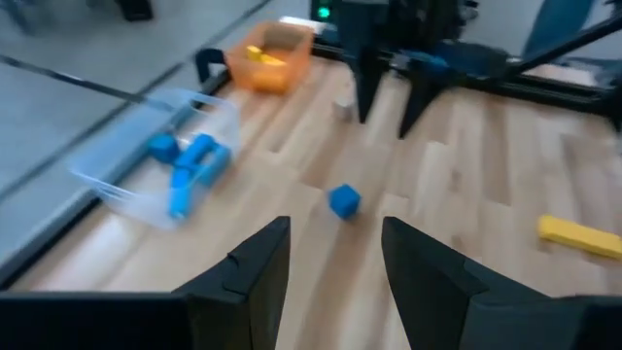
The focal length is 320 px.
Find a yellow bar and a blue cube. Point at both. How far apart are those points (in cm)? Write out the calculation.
Yellow bar: at (560, 231), depth ≈ 40.6 cm
Blue cube: at (344, 197), depth ≈ 41.8 cm
Gap in the image plane ≈ 28.4 cm
Depth gap = 41.8 − 40.6 = 1.2 cm
Distance = √(gap in the image plane² + depth gap²) = √(28.4² + 1.2²) = 28.4 cm
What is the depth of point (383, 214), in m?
0.436
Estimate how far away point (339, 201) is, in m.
0.417
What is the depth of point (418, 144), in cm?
53.7
